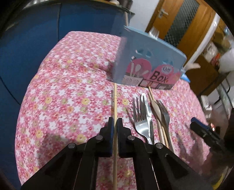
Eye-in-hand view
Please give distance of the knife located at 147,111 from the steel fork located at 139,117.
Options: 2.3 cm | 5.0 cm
2.3 cm
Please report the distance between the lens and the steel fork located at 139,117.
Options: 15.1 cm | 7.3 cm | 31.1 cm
15.1 cm
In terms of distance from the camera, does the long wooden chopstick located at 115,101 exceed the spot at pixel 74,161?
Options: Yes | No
Yes
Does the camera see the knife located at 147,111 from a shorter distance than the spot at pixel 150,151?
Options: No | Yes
No
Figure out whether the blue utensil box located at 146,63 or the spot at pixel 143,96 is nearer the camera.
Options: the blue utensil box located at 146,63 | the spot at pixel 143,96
the blue utensil box located at 146,63
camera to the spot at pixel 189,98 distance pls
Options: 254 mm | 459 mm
254 mm
